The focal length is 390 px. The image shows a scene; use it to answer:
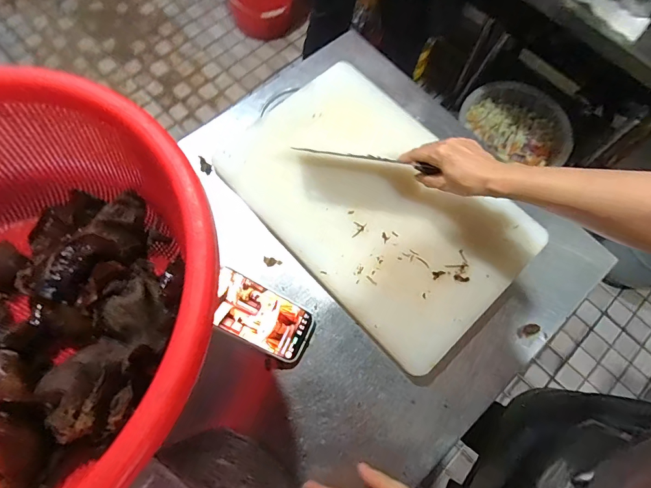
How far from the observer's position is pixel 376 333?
53.7cm

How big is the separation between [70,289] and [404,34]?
1.523 m

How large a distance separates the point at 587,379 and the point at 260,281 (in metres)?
1.255

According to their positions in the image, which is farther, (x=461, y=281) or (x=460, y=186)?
(x=461, y=281)

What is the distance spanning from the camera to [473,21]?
1.357m

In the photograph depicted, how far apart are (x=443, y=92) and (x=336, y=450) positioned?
1.584 metres

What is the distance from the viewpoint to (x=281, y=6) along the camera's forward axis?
5.040 ft

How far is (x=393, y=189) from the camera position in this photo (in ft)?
1.971

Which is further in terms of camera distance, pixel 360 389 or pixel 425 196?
pixel 425 196

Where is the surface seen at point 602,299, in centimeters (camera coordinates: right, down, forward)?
(97.5, 19.5, 138.8)

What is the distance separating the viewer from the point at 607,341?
135.3cm

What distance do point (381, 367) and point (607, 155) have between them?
4.293ft

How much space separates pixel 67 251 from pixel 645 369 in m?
1.670

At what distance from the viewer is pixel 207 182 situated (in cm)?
61.6

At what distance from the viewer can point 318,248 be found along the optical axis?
567mm

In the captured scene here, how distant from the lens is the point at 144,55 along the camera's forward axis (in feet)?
5.233

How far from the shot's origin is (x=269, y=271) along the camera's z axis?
57.9 cm

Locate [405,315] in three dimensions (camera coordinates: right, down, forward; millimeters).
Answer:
(110, 97, 540)

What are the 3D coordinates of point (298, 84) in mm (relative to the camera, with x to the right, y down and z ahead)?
(-46, -274, 678)

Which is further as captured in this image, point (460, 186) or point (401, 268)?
point (401, 268)

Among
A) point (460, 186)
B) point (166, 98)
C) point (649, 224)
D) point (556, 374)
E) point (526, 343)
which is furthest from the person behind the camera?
point (166, 98)

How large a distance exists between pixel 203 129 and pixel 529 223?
1.782 ft

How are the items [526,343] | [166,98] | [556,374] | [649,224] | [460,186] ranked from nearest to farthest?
1. [649,224]
2. [460,186]
3. [526,343]
4. [556,374]
5. [166,98]
